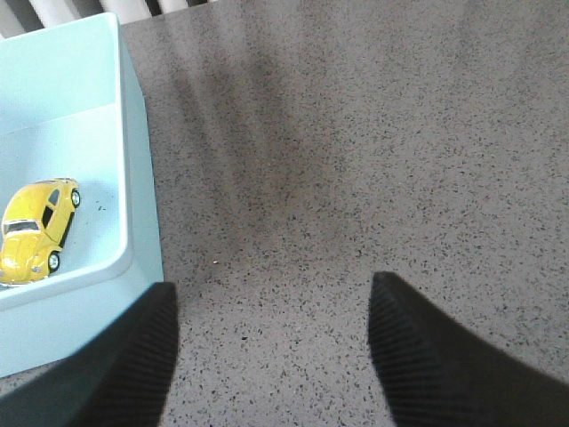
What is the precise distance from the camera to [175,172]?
43.2 cm

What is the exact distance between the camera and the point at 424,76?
0.48m

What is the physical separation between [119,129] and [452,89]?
1.096 feet

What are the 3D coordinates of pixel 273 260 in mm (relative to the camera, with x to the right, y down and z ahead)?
(-10, 54, 352)

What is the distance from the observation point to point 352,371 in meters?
0.29

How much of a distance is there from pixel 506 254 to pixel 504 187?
0.07m

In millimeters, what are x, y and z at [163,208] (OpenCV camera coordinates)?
(-113, 14, 404)

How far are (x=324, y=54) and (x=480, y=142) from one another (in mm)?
218

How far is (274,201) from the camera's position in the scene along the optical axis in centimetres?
39.1

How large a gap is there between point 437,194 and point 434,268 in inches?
2.87

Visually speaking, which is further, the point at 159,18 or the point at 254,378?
the point at 159,18

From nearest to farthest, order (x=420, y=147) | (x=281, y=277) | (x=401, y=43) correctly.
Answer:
(x=281, y=277), (x=420, y=147), (x=401, y=43)

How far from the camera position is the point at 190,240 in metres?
0.38

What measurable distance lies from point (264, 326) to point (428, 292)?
122 mm

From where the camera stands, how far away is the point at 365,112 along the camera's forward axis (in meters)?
0.45

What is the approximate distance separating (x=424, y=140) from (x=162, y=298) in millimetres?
361

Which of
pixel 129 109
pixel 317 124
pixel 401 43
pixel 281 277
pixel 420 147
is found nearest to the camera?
pixel 281 277

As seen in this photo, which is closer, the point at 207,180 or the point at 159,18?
the point at 207,180

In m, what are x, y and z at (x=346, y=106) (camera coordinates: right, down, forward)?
(0.065, -0.093, 0.463)

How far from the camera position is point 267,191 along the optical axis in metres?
0.40

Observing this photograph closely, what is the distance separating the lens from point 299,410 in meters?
0.28

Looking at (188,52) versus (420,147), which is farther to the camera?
(188,52)

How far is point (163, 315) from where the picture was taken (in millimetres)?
102
